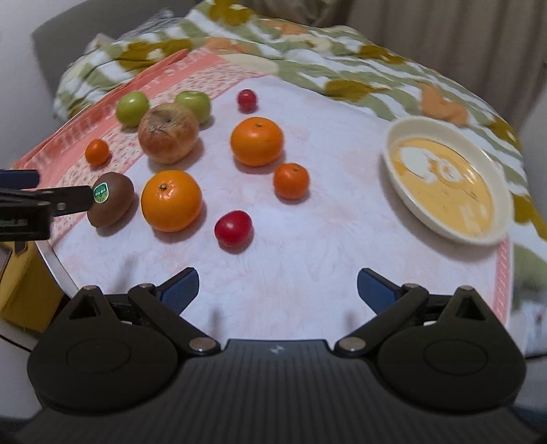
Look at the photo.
If the frame were rotated by one half-turn, where would the kiwi sit relative to the small red tomato at [232, 229], left or right?
a) left b) right
b)

With pixel rows counted downward from the top edge, which has the larger row number, the small red tomato at [232, 229] or the brownish apple?
a) the small red tomato b) the brownish apple
a)

A hand reaching in from which edge of the photo is less likely to knock the kiwi, right or left?
a) left b) right
b)

Which direction, right or left, would you tug the brownish apple to get it nearer the middle of the image?
a) right b) left
a)

If the brownish apple gets towed away from the middle of the image, which side goes first, right or left?
a) left b) right
a)

